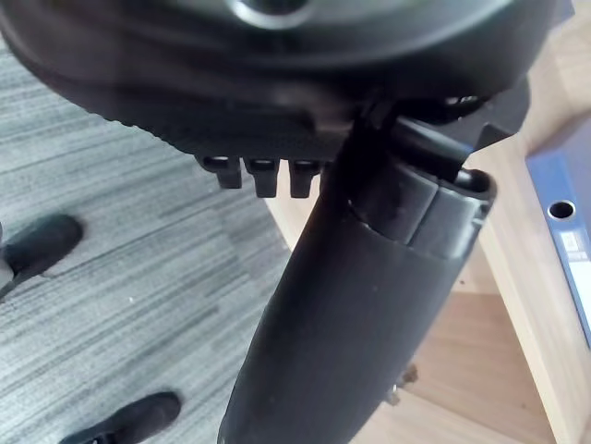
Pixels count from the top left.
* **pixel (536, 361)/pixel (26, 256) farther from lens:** pixel (26, 256)
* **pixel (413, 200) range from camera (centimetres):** 5.0
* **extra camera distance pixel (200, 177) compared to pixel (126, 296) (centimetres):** 8.3
